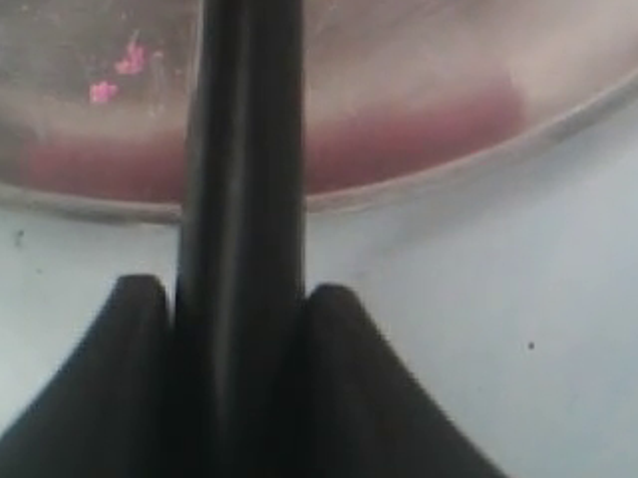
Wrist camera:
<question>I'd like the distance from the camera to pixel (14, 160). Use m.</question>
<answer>0.152 meters</answer>
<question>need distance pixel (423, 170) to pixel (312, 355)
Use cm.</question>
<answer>5.6 centimeters</answer>
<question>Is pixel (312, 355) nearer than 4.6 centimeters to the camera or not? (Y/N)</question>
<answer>N</answer>
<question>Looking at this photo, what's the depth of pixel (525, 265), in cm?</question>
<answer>16.9 centimeters</answer>
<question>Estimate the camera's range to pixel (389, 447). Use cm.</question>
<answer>9.2 centimeters</answer>
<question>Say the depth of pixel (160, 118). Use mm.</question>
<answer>156 millimeters</answer>
